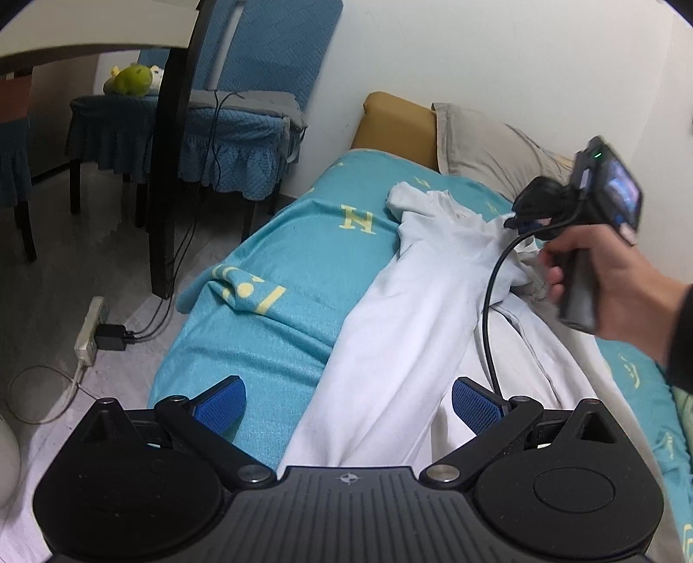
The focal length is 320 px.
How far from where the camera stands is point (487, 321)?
0.236 meters

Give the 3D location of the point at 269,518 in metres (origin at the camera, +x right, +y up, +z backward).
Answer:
(-0.014, -0.038, -0.046)

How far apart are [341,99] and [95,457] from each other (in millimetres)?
1198

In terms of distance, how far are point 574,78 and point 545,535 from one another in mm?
1419

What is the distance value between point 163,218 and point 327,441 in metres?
0.633

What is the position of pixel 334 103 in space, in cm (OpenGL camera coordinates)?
(-5.8, 70.7, -99.3)

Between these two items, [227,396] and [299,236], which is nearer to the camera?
[227,396]

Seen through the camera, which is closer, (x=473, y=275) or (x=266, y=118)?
(x=473, y=275)

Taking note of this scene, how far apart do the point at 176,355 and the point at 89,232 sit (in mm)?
944

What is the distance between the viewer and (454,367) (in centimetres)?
19.9

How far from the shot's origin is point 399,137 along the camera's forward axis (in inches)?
35.19

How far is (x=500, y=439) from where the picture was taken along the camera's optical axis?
7.1cm

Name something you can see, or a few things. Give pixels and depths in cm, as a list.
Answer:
- teal bed cover (281, 260): 28.3 cm
- white shirt (412, 303): 22.7 cm
- power strip (88, 334): 48.0 cm
- dark table leg (168, 173): 52.4 cm

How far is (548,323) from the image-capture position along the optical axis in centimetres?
29.3

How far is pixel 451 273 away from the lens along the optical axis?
0.882 feet

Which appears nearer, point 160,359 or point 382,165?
point 160,359

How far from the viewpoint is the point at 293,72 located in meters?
0.900

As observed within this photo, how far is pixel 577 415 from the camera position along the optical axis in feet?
0.250
